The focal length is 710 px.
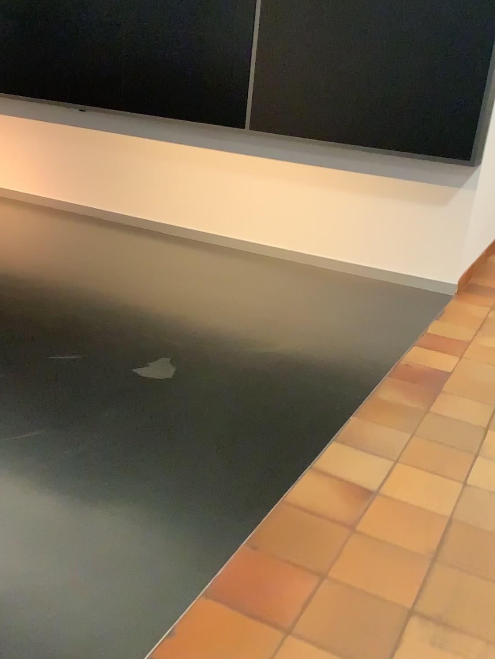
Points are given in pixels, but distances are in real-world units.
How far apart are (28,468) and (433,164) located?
3.12 metres

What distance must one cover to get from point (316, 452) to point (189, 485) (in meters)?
0.53

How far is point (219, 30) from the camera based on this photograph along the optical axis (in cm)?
471

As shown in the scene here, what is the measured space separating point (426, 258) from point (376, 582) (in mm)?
3104

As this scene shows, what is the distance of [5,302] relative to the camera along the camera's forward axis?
12.6ft

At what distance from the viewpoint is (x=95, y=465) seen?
2.41 m

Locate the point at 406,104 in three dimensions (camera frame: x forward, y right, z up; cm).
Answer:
(427, 97, 136)

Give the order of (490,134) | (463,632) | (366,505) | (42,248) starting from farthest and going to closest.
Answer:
(42,248) → (490,134) → (366,505) → (463,632)

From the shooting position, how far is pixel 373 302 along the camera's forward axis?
440cm

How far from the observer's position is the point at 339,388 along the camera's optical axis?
3.18 m

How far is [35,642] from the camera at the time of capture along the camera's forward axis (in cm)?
168

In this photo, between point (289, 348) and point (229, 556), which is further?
point (289, 348)

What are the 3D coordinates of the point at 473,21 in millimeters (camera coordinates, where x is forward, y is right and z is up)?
(3983, 1283, 1750)

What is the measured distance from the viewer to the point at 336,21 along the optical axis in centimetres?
432

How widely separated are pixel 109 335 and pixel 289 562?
5.88 ft

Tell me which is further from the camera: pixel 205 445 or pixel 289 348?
pixel 289 348

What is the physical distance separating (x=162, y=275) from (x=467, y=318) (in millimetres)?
1903

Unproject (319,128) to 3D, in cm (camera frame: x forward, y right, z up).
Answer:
(457, 47, 131)

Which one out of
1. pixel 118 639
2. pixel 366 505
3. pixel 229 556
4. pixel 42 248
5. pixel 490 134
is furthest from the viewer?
pixel 42 248

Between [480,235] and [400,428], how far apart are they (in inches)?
91.1

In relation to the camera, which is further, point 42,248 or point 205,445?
point 42,248

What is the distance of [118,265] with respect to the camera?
465 cm

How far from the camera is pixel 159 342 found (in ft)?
11.5
